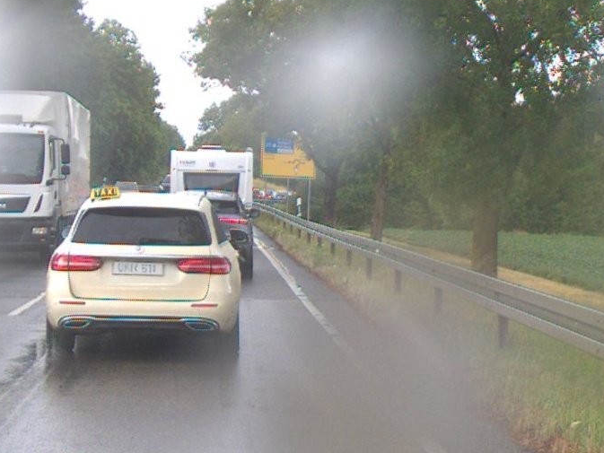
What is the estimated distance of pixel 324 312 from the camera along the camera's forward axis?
18.9 meters

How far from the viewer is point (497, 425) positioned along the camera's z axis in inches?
382

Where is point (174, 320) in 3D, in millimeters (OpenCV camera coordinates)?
(-1130, 791, 12792)

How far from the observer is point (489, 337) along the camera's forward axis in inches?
564

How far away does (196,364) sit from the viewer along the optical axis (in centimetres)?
1289

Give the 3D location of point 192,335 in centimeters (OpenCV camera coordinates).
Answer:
(-96, 92, 1275)

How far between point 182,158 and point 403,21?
37.5 ft

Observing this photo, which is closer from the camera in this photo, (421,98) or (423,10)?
(423,10)

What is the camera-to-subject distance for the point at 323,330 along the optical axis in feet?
53.1

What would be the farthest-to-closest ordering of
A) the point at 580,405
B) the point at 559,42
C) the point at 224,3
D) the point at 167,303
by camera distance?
the point at 224,3, the point at 559,42, the point at 167,303, the point at 580,405

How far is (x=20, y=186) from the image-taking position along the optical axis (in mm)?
30034

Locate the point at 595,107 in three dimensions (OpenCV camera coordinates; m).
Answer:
(5.31, -2.06, 26.45)

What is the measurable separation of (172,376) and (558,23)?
15.9 m

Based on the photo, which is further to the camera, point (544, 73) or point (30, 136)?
point (30, 136)

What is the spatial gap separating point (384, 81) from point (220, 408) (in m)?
20.5

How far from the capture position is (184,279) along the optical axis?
12707 millimetres

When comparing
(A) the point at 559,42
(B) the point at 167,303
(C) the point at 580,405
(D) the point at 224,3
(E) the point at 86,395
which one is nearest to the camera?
(C) the point at 580,405

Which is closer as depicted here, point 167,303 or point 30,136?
point 167,303

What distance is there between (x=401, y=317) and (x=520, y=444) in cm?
745

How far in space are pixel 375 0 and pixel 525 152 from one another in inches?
156

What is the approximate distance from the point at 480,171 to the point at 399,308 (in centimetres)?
1067

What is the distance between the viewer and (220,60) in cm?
6783

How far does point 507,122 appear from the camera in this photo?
27.7m
